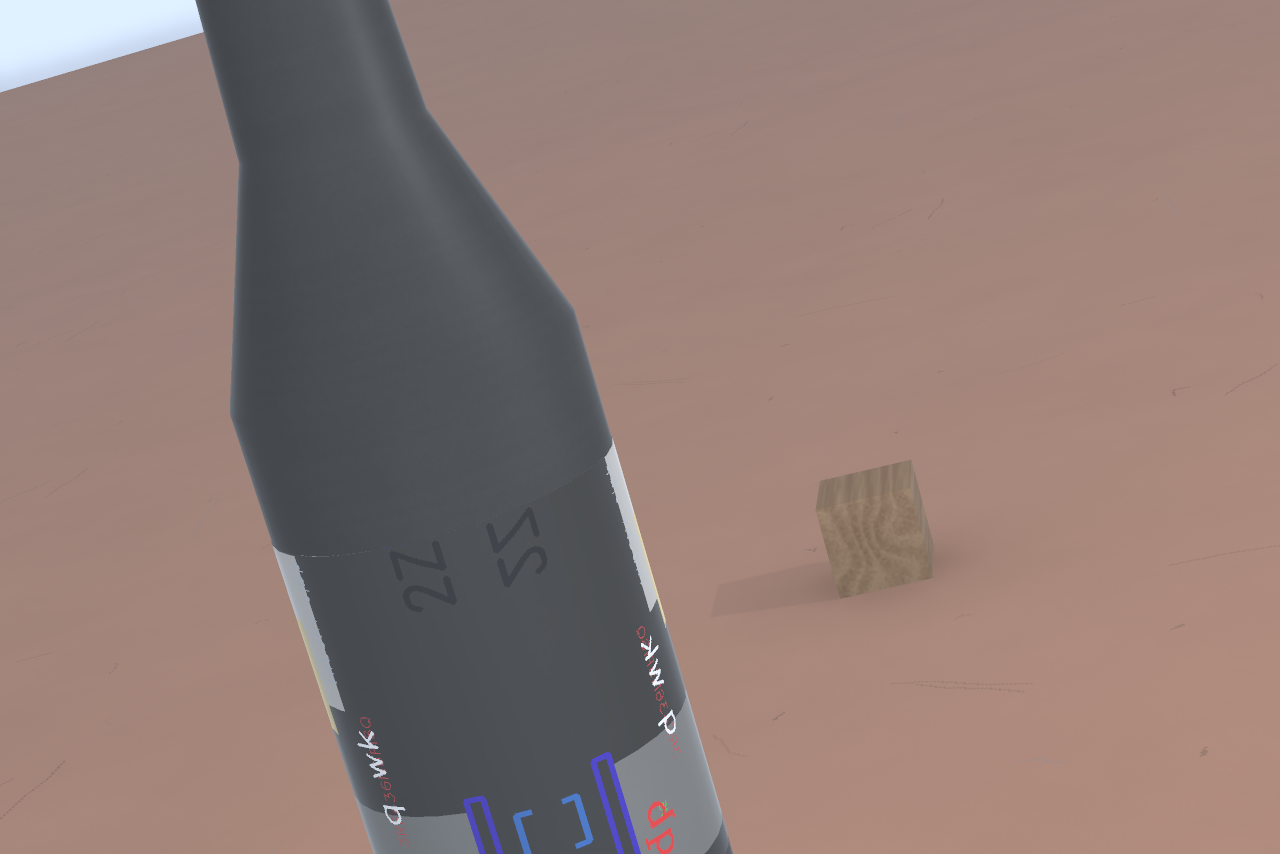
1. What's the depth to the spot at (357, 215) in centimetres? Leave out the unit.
42.1
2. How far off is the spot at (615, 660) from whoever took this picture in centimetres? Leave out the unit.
43.9
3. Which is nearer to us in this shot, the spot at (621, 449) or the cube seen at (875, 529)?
cube seen at (875, 529)
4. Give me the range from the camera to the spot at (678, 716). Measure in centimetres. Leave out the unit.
45.3
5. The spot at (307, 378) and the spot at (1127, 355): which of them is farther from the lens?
spot at (1127, 355)
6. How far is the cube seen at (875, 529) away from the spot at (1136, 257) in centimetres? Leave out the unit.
31.0
